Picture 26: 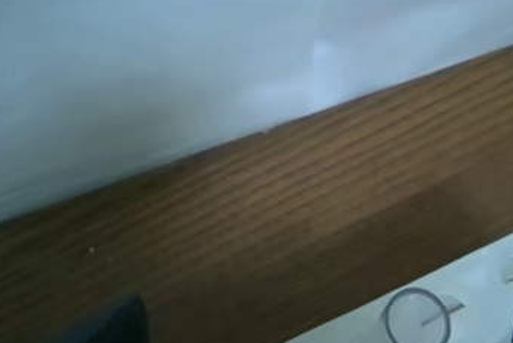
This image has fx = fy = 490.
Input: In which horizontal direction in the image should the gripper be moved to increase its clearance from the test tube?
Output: Left
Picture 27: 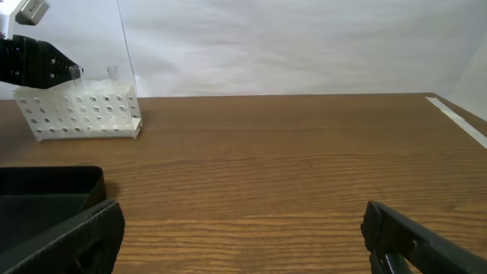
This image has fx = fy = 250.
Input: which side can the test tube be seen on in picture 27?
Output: Left
